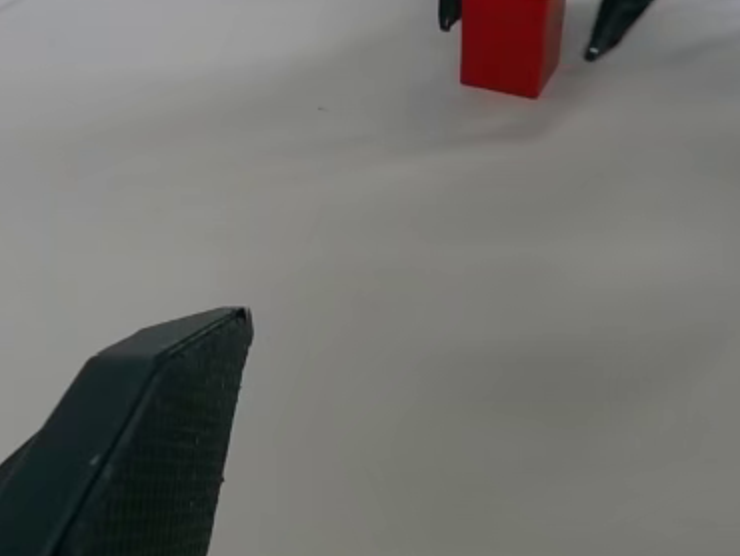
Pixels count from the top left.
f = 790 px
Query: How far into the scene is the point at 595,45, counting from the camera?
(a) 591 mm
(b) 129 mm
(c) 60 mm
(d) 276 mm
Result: (d)
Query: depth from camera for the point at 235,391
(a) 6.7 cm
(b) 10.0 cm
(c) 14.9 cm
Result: (b)
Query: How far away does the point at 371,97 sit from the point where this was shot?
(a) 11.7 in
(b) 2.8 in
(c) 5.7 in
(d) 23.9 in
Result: (a)
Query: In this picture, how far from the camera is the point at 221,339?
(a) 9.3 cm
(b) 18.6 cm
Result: (a)
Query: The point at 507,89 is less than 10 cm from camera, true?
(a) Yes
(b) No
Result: (b)
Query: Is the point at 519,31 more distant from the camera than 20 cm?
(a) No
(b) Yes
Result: (b)
